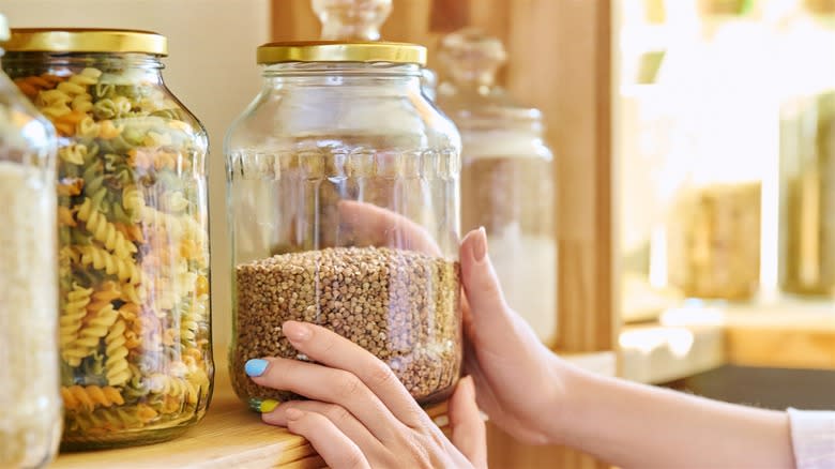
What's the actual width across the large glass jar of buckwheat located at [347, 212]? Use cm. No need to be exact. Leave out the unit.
13
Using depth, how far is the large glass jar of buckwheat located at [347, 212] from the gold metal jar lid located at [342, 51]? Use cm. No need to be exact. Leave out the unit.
10
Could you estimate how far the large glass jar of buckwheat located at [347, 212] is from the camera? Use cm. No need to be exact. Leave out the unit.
103
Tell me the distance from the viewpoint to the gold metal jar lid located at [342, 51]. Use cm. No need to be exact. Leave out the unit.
100
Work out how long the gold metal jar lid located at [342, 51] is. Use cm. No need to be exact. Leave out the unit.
10
